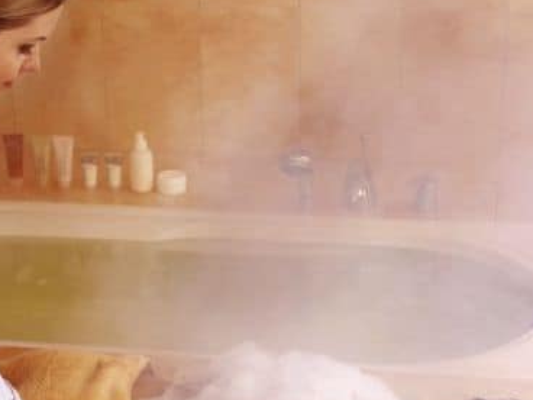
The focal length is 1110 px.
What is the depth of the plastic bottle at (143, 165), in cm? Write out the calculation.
Edge pixels: (141, 131), (141, 193)
Real span ~ 17.9 cm
Span in the image = 193 - 131 = 62 px
Depth = focal length * real span / span in the image = 1110 * 17.9 / 62 = 320.5 cm
